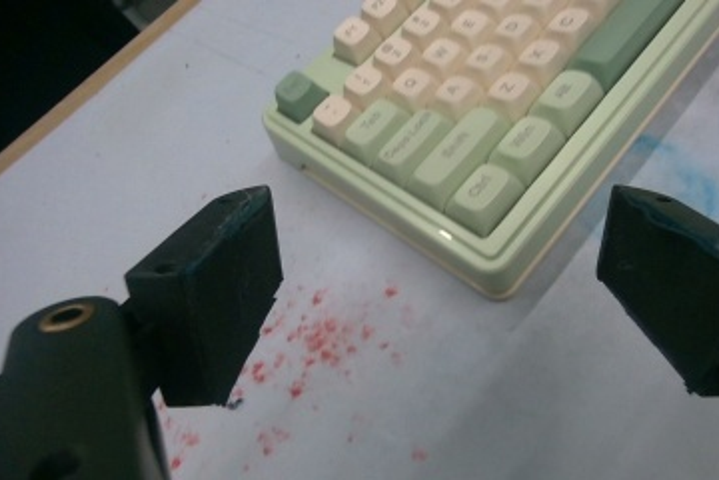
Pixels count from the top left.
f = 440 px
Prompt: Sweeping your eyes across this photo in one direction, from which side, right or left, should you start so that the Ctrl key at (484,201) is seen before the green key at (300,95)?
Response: right

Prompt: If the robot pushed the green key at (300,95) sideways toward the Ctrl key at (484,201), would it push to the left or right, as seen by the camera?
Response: right

